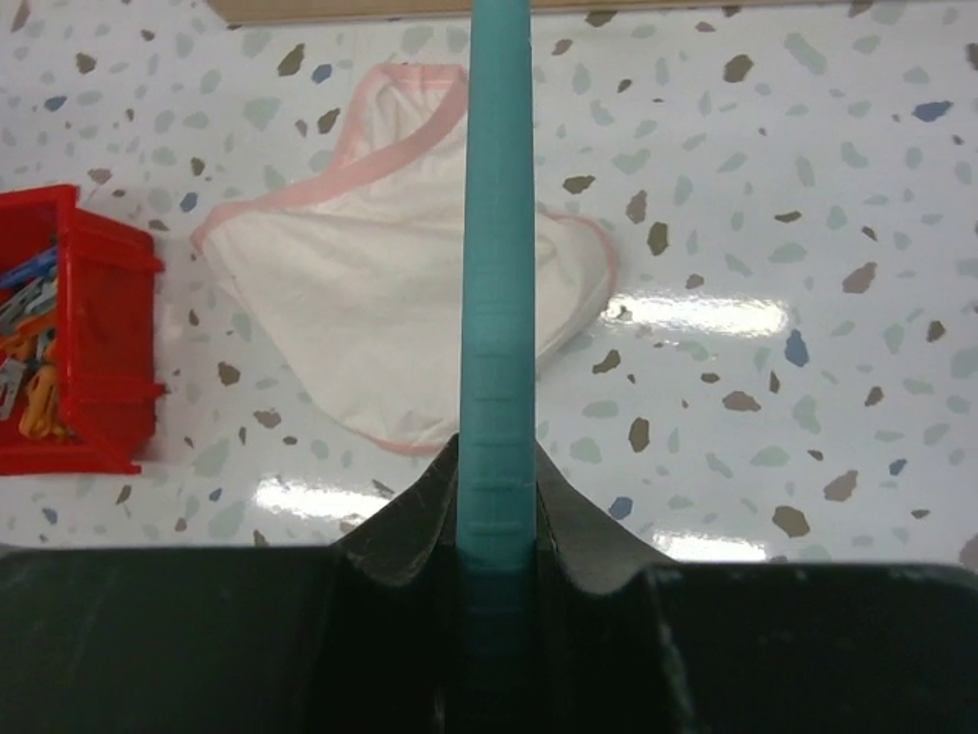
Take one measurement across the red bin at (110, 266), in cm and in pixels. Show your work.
True size ≈ 16.9 cm
Edge pixels: (81, 210), (81, 471)
Apparent size = 471 - 210 = 261 px
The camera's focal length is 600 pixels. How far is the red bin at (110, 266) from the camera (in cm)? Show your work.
Depth = focal length × true size / apparent size = 600 × 16.9 / 261 = 38.9 cm
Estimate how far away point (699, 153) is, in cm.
36.3
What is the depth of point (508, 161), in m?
0.09
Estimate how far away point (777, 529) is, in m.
0.35
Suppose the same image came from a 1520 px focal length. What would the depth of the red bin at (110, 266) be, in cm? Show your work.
Depth = focal length × true size / apparent size = 1520 × 16.9 / 261 = 98.4 cm
